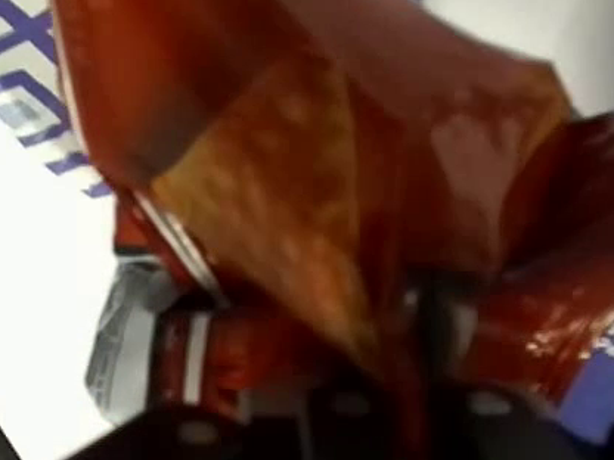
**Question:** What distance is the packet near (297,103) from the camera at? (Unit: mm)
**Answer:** roughly 149 mm

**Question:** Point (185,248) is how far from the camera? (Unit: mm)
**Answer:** roughly 162 mm

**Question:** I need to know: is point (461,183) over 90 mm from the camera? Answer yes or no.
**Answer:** yes

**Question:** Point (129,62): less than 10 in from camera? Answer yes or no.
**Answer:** yes

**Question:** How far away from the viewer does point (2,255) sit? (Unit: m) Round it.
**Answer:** roughly 0.41 m

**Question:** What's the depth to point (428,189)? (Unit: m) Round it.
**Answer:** roughly 0.15 m

